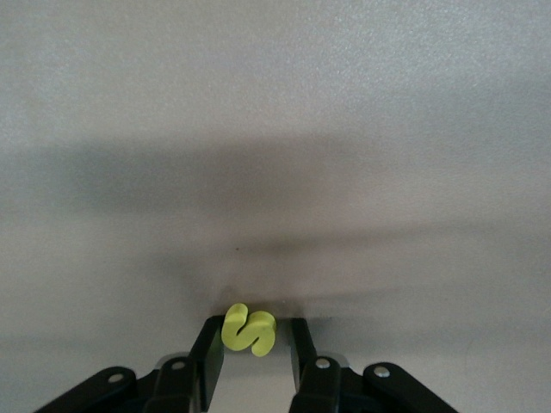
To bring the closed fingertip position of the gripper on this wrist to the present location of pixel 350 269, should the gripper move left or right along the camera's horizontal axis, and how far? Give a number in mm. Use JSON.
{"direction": "right", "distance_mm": 41}

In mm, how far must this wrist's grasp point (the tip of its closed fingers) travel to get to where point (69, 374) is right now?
96

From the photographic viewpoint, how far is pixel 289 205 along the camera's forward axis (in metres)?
0.136

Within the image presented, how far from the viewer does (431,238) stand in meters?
0.138

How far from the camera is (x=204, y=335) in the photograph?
142 mm

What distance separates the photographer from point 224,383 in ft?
0.535

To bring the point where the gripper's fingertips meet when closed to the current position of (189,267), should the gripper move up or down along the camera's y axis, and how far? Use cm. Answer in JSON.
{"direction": "up", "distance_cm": 3.7}

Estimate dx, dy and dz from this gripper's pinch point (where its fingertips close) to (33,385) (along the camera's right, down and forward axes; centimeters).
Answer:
(-11.3, 2.6, 0.2)

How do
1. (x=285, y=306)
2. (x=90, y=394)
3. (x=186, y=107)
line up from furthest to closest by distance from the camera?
(x=285, y=306) → (x=186, y=107) → (x=90, y=394)

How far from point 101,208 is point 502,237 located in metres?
0.167

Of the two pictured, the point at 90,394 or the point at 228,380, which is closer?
the point at 90,394

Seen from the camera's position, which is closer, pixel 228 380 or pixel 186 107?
pixel 186 107

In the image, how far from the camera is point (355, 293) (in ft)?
0.480

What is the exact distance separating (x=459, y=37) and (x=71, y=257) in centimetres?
17.7

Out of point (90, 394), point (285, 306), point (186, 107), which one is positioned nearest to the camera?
point (90, 394)

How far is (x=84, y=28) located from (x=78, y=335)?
0.438 ft

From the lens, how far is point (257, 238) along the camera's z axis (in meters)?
0.140

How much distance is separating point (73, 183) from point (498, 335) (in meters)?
0.197

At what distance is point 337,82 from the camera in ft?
0.398

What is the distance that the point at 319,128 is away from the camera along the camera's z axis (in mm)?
127

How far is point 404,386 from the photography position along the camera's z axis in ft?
0.331

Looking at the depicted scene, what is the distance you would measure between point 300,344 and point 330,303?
24 millimetres

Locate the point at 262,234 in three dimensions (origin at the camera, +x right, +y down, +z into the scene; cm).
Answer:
(-0.7, 1.0, 14.0)

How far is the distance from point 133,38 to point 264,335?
12.8cm

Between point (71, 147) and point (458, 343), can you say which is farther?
point (458, 343)

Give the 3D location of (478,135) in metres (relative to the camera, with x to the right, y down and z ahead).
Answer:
(0.076, -0.028, 0.125)

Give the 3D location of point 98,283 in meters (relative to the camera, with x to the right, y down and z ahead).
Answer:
(-0.081, 0.033, 0.149)
